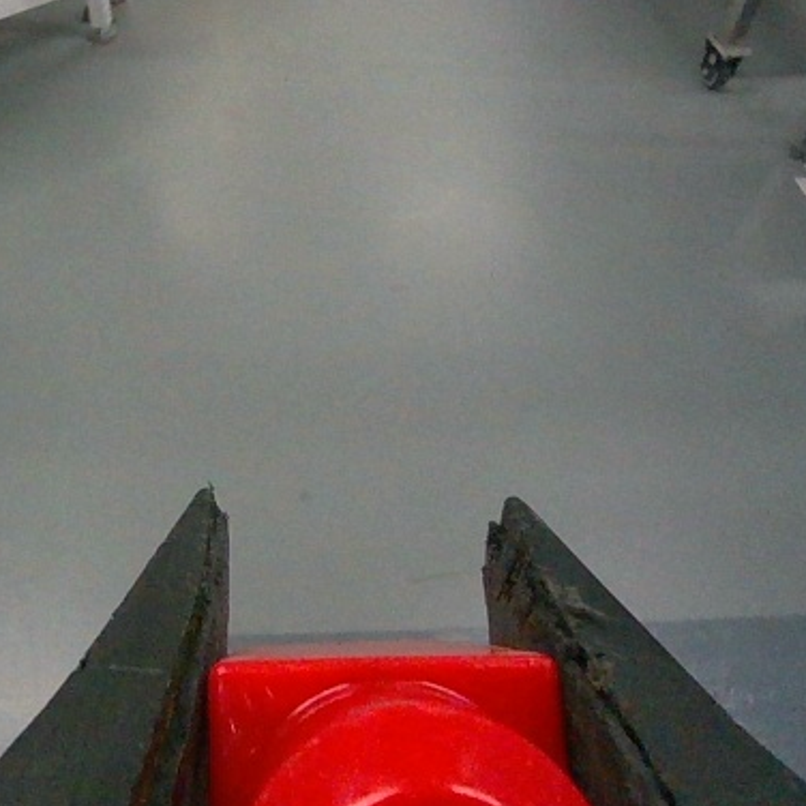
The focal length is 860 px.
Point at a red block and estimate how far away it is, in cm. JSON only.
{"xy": [337, 732], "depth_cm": 6.8}
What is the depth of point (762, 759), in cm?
6.5
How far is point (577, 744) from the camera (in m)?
0.073
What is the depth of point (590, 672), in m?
0.071
